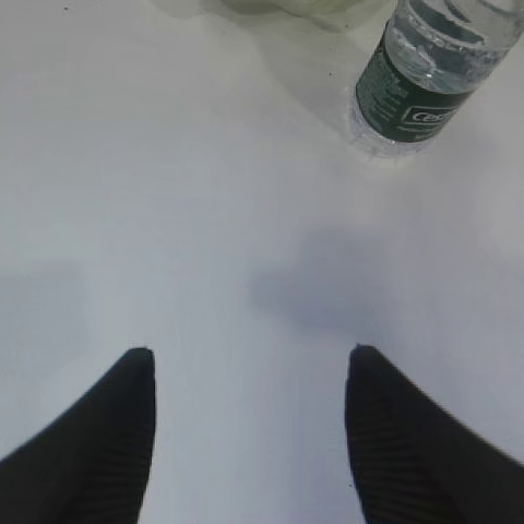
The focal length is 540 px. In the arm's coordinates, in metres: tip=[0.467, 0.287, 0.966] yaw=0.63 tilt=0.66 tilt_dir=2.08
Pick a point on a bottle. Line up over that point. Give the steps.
Bottle: pixel (441, 46)
Spot straight below the gripper: (215, 396)
Offset right in the image ≈ 0.098 m
Offset up in the image ≈ 0.160 m
Image right, in the arm's axes = (cos(yaw), sin(yaw)) = (cos(0.63), sin(0.63)) = (0.808, 0.589)
Image up, in the arm's axes = (-sin(yaw), cos(yaw)) = (-0.589, 0.808)
Move = offset right * image right + offset up * image up = 0.098 * (0.808, 0.589) + 0.160 * (-0.589, 0.808) = (-0.015, 0.187) m
Goal = tip + move = (0.467, 0.287) + (-0.015, 0.187) = (0.452, 0.474) m
Distance to move = sqrt((-0.015)^2 + 0.187^2) = 0.188 m
Lined up before moving (within 0.02 m)? 0.188 >= 0.02, so no
